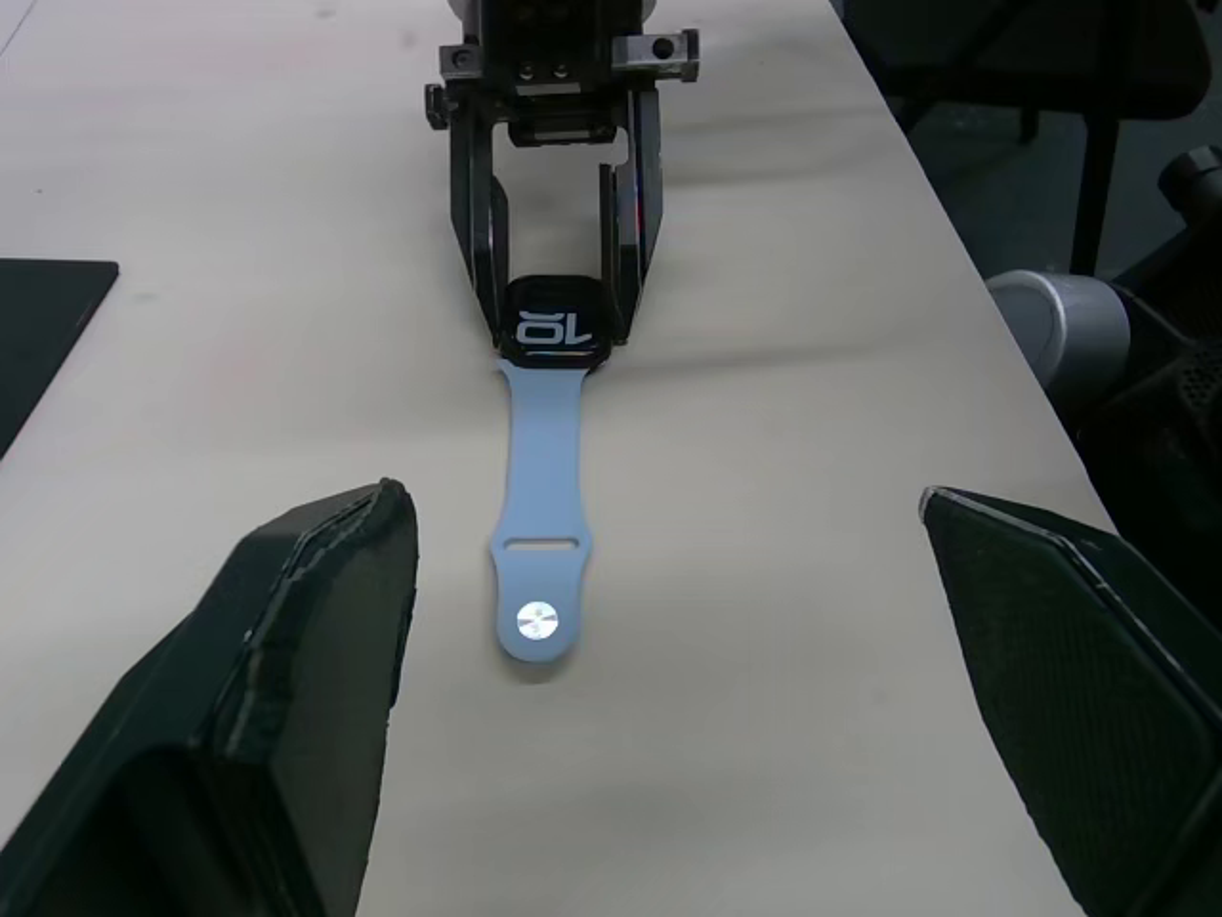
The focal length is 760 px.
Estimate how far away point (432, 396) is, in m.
0.229
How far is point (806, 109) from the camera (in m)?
0.317
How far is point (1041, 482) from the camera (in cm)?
21.2
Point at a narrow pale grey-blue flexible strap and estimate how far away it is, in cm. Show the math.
Pixel: (541, 516)
Edges: (503, 511), (583, 515)
Size in the image = √((583 - 503)² + (515 - 511)²) = 80 px
True size ≈ 2.2 cm
Distance from the camera = focal length × true size / size in the image = 760 × 2.2 / 80 = 20.9 cm
